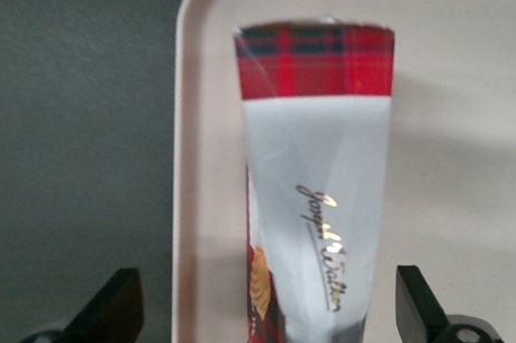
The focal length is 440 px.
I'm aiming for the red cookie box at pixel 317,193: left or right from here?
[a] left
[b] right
[b]

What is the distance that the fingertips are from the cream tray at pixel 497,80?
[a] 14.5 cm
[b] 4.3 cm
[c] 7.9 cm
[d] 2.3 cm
[a]

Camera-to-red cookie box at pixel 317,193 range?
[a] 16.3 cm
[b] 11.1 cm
[b]

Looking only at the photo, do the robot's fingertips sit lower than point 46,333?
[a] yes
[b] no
[b]

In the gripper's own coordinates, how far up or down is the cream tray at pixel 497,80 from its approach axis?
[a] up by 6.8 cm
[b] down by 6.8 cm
[a]

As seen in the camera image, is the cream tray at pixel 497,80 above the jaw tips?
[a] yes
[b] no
[a]

